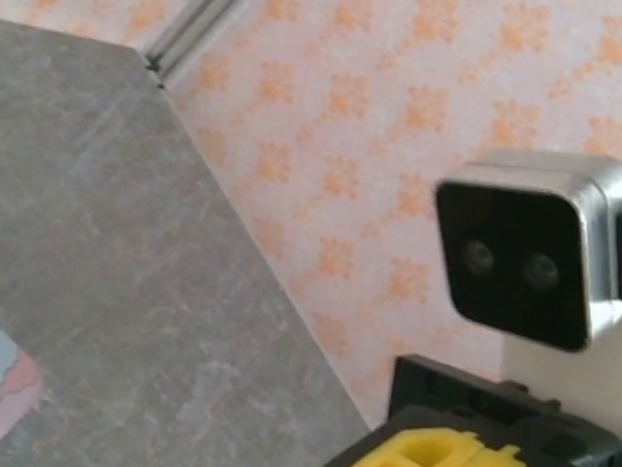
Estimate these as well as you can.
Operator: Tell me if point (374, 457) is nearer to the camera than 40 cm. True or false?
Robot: True
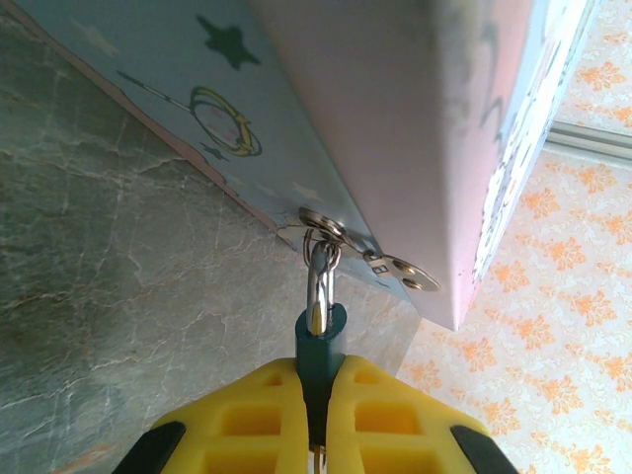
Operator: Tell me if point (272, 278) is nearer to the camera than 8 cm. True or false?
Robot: False
